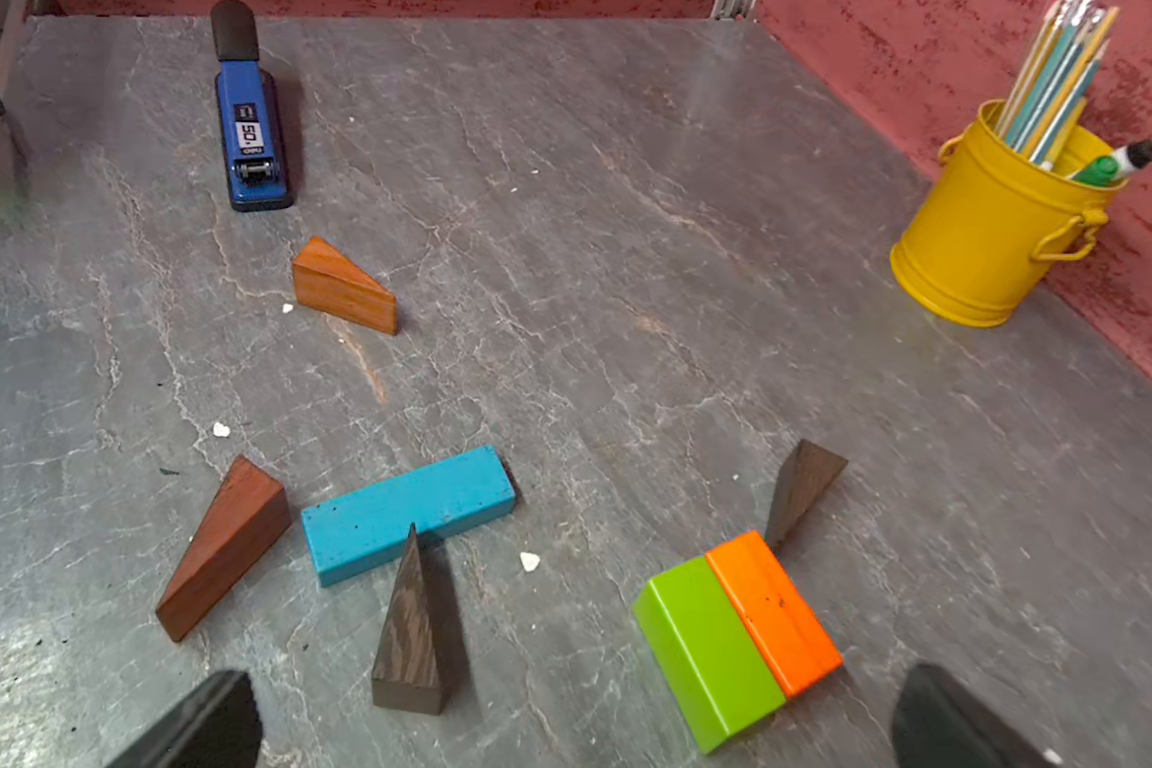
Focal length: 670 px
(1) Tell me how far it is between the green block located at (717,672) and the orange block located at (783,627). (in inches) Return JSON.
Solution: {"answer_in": 1.4}
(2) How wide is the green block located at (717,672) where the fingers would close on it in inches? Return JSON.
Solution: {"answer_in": 1.5}
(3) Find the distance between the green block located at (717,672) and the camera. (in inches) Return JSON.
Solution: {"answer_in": 10.2}
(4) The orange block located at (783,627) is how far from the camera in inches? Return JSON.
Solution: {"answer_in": 10.8}
